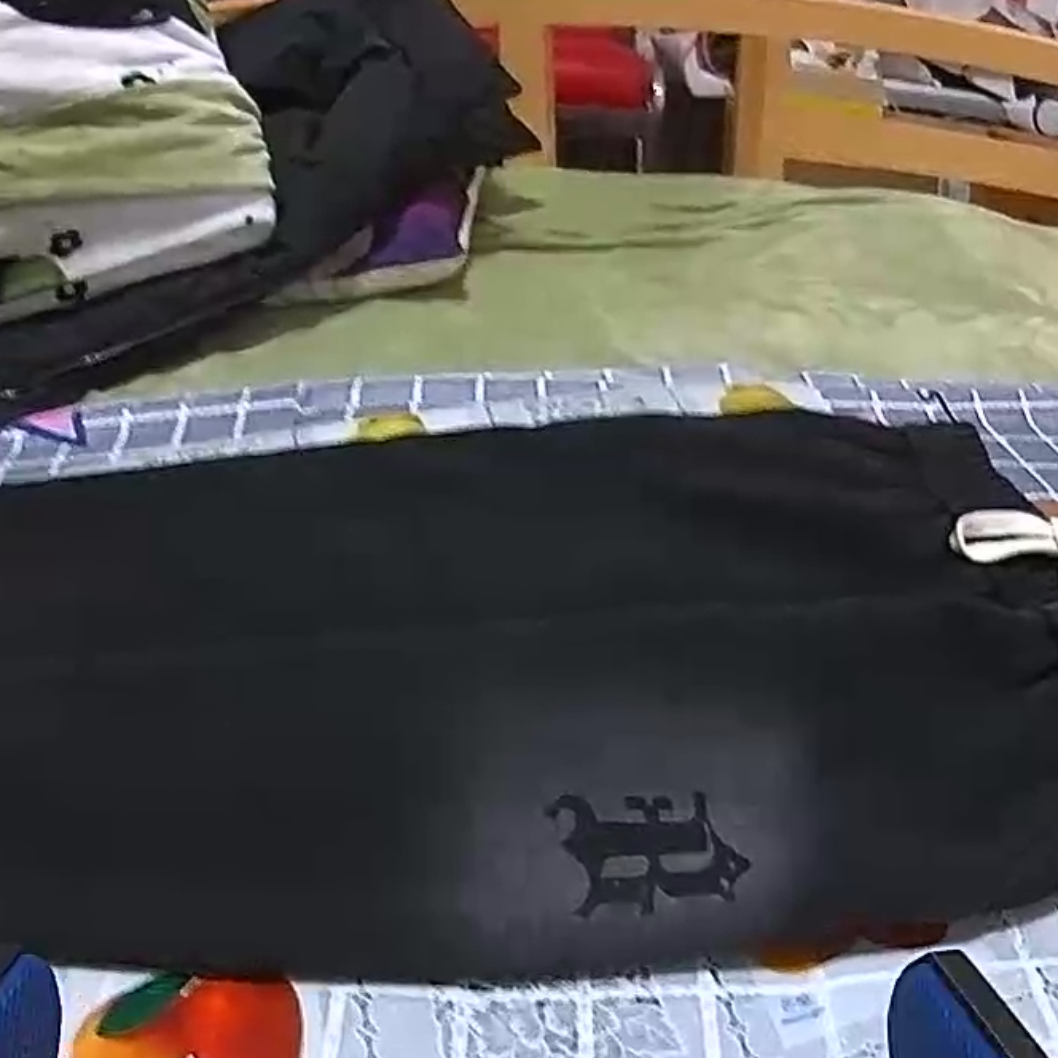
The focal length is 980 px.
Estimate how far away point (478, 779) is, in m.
0.38
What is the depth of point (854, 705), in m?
0.39
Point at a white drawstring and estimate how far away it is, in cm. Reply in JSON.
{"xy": [1036, 539], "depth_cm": 43.9}
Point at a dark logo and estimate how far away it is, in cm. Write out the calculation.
Location: (646, 854)
Edge pixels: (569, 857), (731, 844)
Size in the image = √((731 − 569)² + (857 − 844)²) = 163 px
Physical size ≈ 6.1 cm
Depth = focal length × physical size ÷ size in the image = 980 × 6.1 ÷ 163 = 36.7 cm
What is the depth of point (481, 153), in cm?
83.5
